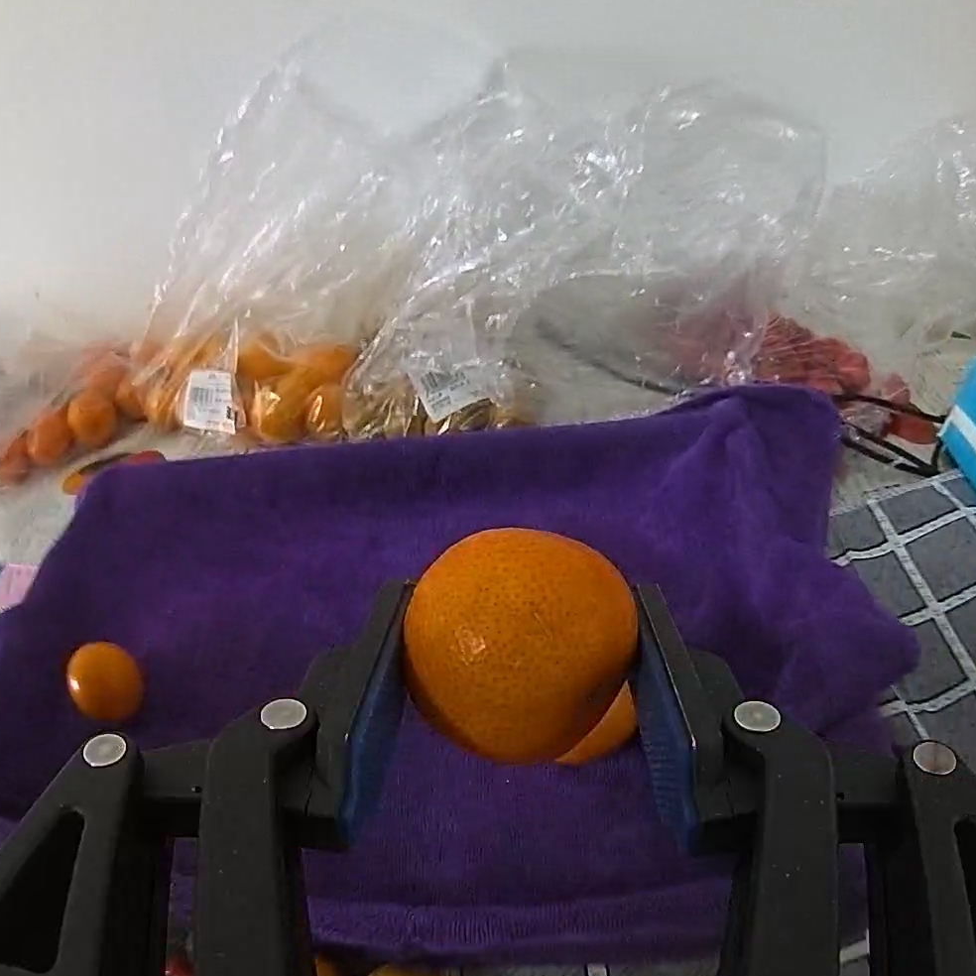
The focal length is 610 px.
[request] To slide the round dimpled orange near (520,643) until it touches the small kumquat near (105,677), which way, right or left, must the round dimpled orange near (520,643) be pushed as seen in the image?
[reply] left
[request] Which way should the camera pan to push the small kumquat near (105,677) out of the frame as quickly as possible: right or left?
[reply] right
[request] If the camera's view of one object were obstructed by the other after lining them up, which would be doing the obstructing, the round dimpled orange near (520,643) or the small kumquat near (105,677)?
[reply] the round dimpled orange
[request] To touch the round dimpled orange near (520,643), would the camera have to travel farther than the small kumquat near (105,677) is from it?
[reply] no
